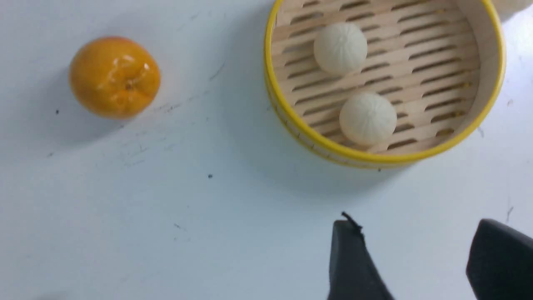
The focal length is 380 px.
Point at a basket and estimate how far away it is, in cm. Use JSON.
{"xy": [434, 68], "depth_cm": 37.2}
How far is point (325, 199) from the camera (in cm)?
39.1
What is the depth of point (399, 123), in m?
0.361
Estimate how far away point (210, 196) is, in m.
0.392
